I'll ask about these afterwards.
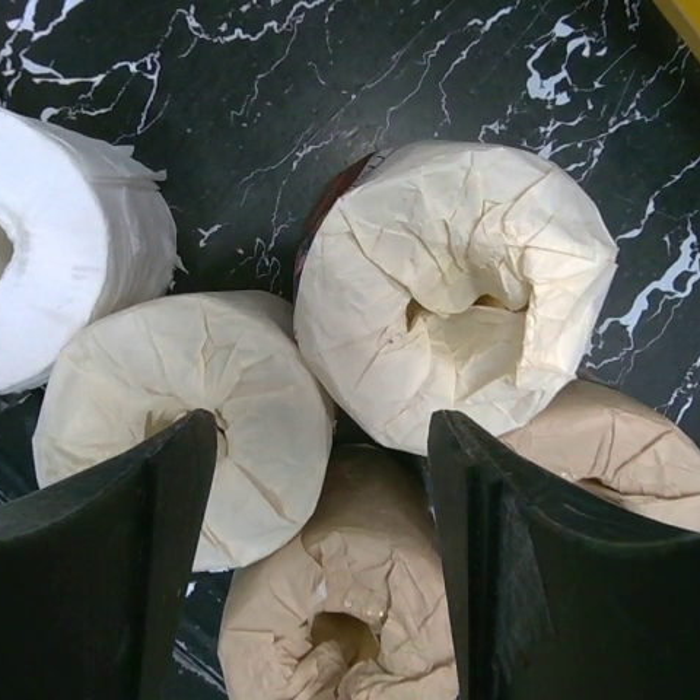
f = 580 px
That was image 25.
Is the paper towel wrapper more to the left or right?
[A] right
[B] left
A
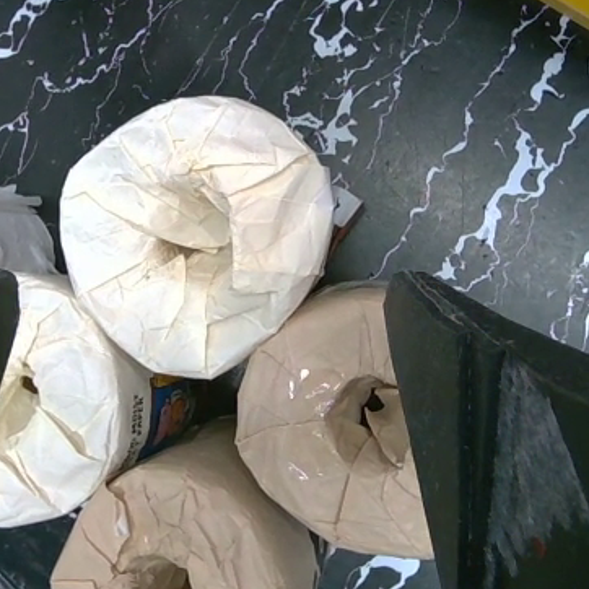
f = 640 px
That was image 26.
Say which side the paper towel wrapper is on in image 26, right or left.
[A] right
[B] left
B
